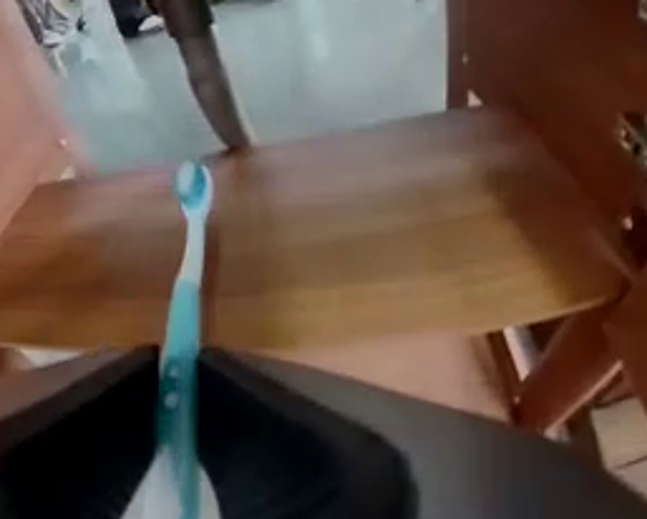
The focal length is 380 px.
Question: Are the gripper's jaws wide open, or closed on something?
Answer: Closed on an object

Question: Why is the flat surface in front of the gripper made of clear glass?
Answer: It isn't clear glass; the surface looks like brown wood.

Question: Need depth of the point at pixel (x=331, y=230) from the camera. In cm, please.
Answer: 29.8

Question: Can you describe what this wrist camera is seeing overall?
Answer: A dark gripper is at the bottom of the view, with a brown wooden surface and reddish-brown panels in front of it. Beyond the wood is a pale, shiny floor with some blurry items in the background.

